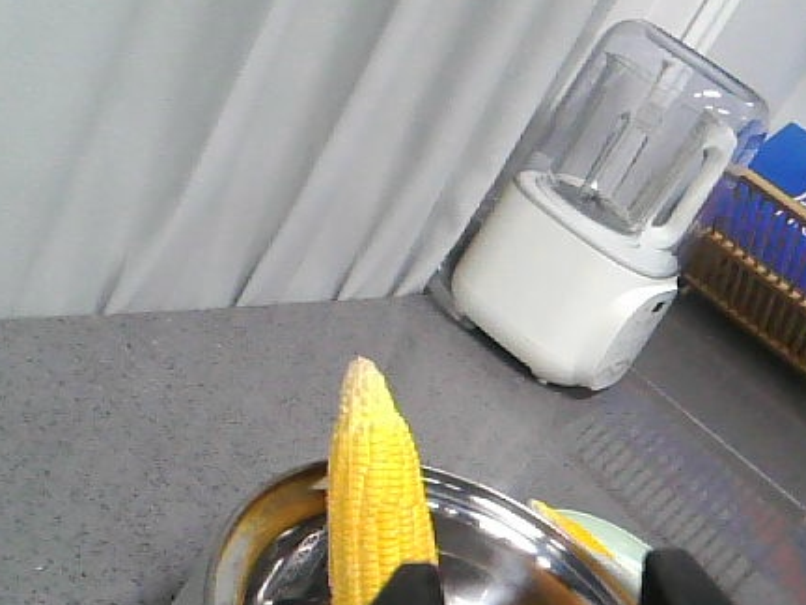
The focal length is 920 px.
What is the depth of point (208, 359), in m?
0.71
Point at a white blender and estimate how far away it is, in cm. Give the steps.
Pixel: (568, 275)
Edges: (517, 358), (705, 60)
Span in pixels = sqrt((705 - 517)^2 + (358 - 60)^2) = 352 px
Real span: about 35.8 cm
Distance = focal length * real span / span in pixels = 920 * 35.8 / 352 = 93.6 cm
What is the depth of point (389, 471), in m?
0.39
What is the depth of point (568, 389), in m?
1.03
